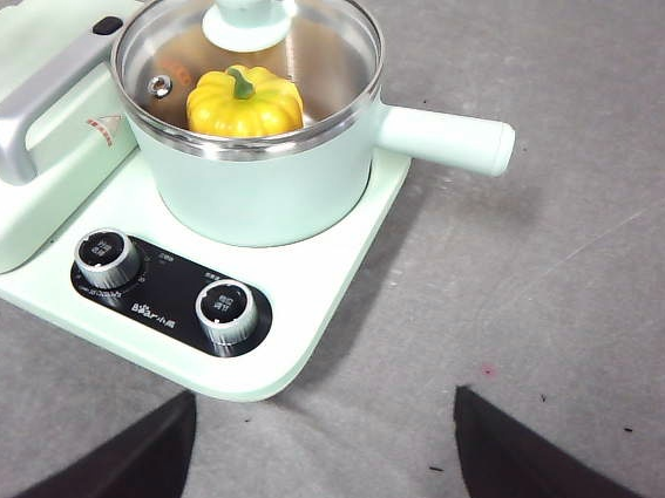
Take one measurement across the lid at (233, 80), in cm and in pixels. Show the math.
Real size ≈ 14.8 cm
Edges: (116, 80), (379, 80)
Size in pixels = 379 − 116 = 263 px
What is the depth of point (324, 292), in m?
0.329
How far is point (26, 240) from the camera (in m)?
0.328
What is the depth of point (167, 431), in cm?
10.2
